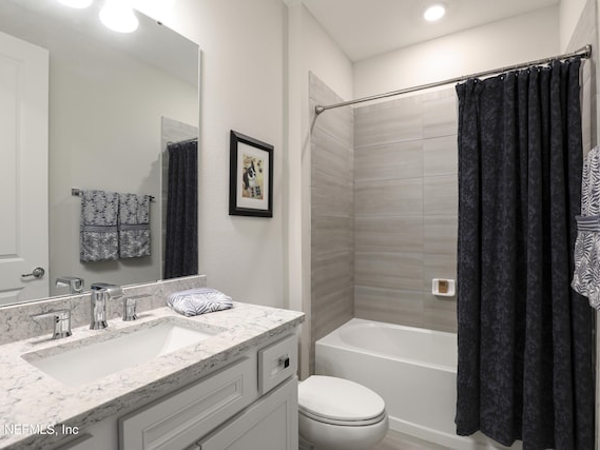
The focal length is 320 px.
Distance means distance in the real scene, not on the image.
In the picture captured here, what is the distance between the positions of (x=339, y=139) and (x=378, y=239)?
91 cm

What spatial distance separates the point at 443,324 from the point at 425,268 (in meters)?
0.44

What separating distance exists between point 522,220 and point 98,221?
78.1 inches

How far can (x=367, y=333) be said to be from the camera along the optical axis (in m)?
2.63

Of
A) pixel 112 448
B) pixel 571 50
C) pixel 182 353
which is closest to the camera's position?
pixel 112 448

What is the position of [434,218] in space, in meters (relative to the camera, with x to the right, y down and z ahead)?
(1.05, -0.05, 2.49)

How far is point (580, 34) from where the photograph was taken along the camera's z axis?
5.39 ft

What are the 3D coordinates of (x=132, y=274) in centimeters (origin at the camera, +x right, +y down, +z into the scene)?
(-66, 20, 125)

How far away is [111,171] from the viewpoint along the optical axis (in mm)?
1180

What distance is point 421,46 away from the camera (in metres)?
2.58

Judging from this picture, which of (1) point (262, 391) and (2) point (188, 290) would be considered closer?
(1) point (262, 391)

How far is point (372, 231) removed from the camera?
2759 mm

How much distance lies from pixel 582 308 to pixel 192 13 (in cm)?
226

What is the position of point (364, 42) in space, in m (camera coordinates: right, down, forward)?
(0.52, -1.47, 2.57)

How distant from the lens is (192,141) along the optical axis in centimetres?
147

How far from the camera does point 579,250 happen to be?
4.03 ft

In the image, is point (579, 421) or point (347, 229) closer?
point (579, 421)

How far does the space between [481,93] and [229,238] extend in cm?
163

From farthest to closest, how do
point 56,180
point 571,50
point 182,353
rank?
1. point 571,50
2. point 56,180
3. point 182,353

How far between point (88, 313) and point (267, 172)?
1.18 meters

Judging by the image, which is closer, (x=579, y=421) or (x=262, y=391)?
(x=262, y=391)

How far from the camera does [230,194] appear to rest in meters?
1.65

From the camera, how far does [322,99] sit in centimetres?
236
